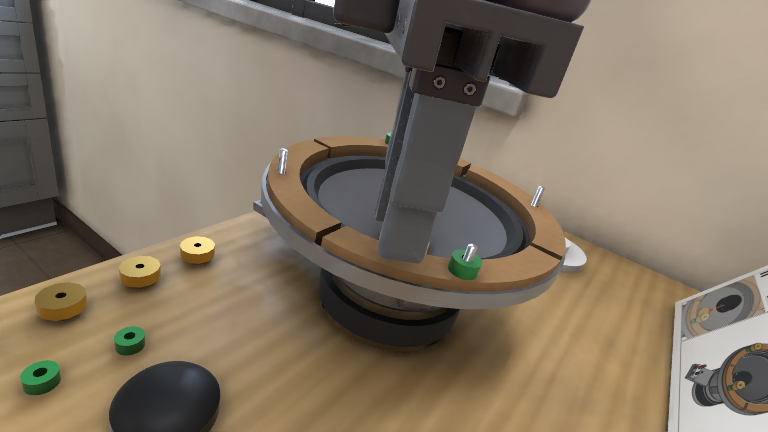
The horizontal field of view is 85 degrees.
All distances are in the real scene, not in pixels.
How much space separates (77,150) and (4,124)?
7.52 inches

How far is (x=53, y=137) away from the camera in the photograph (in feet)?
4.754

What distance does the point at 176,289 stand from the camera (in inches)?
12.04

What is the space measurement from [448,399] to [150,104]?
3.563ft

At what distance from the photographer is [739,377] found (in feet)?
0.939

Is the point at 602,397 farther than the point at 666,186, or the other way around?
the point at 666,186

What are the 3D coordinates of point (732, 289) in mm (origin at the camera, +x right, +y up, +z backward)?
(329, -69, -394)

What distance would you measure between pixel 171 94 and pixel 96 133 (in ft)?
1.487

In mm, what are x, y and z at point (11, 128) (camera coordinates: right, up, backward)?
(-1154, 271, -1292)

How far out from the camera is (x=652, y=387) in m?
0.328

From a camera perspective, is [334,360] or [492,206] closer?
[334,360]

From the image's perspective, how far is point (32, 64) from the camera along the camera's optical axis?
1.266 m

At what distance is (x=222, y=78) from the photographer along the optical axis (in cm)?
88.0

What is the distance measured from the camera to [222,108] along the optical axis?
90.7 cm

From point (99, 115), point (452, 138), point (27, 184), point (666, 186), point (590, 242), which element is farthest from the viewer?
point (27, 184)

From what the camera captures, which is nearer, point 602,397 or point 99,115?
point 602,397

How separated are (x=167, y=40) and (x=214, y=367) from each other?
3.061 feet

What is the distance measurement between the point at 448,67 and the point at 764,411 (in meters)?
0.285

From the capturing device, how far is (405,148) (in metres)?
0.158

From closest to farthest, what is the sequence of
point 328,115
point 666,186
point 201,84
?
point 666,186
point 328,115
point 201,84

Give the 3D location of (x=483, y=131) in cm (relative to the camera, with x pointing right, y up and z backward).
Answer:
(14.3, 12.2, -60.1)

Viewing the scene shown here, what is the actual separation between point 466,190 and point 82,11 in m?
1.272

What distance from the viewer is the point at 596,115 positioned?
1.694 feet
